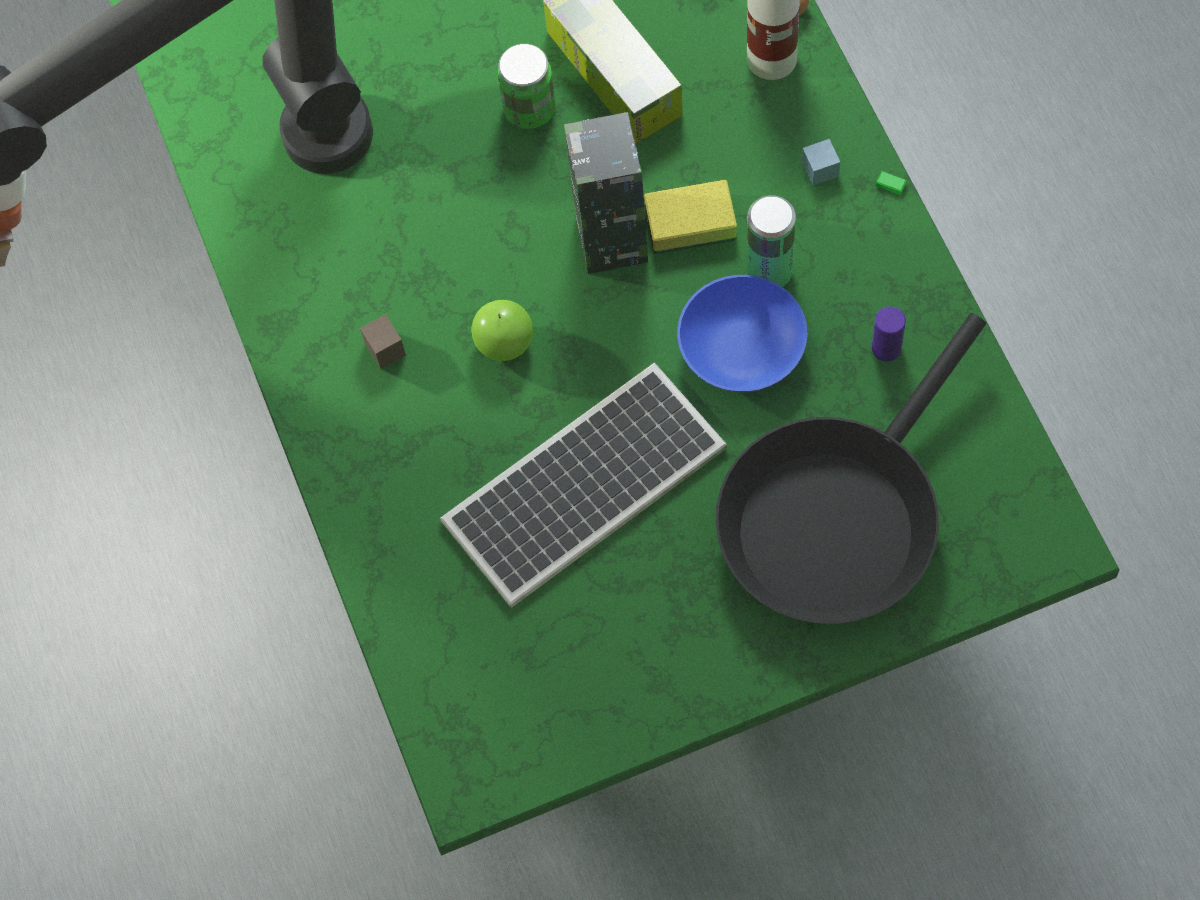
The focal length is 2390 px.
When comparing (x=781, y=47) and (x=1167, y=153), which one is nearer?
(x=781, y=47)

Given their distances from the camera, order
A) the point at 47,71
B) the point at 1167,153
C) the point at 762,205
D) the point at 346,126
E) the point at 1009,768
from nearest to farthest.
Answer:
the point at 47,71 → the point at 762,205 → the point at 346,126 → the point at 1009,768 → the point at 1167,153

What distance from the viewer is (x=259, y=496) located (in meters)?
3.325

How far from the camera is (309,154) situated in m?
2.799

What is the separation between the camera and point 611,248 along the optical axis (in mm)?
2711

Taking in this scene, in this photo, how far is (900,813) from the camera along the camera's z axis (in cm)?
310.0

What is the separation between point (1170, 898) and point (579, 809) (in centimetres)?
76.3

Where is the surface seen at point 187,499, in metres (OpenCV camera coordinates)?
(-0.574, 0.069, 3.328)

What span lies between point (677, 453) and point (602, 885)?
28.13 inches

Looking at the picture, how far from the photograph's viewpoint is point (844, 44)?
356.8 centimetres

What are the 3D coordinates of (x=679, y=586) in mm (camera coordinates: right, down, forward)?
(86, 148, 2599)

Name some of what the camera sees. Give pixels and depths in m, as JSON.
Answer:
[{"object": "sponge", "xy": [690, 217], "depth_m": 2.741}, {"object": "keyboard", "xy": [583, 484], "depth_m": 2.635}]

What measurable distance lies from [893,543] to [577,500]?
348 millimetres

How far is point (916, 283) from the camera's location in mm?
2731

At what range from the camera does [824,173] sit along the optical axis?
2772mm

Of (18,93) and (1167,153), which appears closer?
(18,93)

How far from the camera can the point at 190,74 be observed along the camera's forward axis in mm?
2893

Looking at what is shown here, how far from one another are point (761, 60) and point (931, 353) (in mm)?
413
